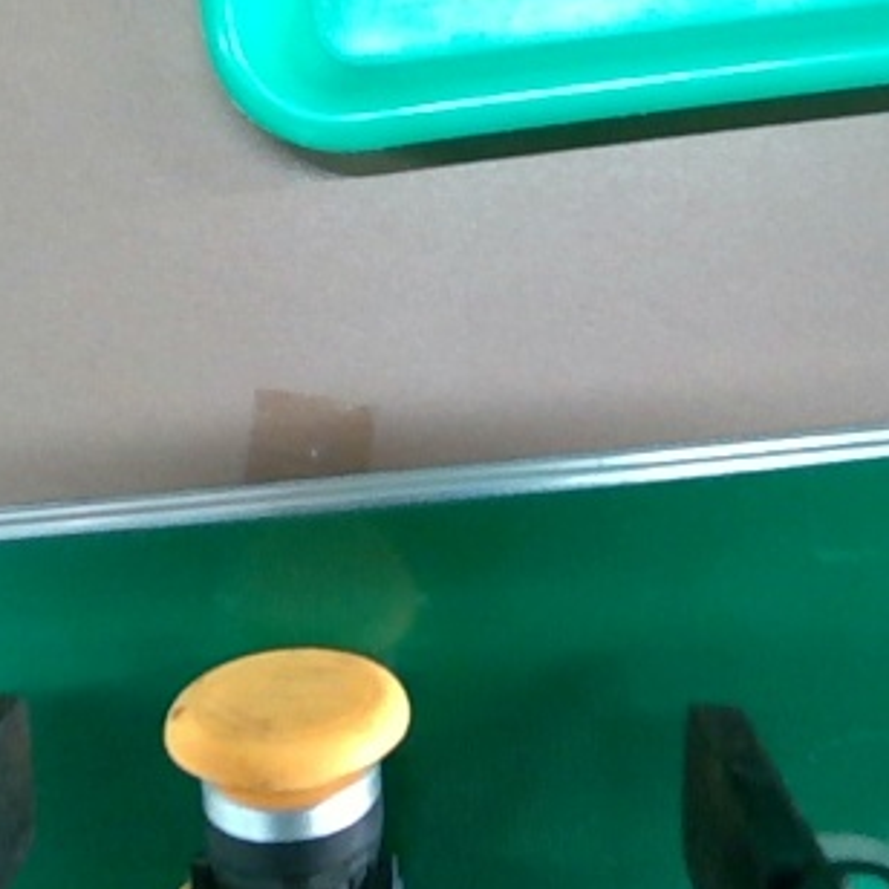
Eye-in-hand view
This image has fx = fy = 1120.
The true width of the yellow button is 36 mm.
Judging by eye, the yellow button is 166 mm from the camera.
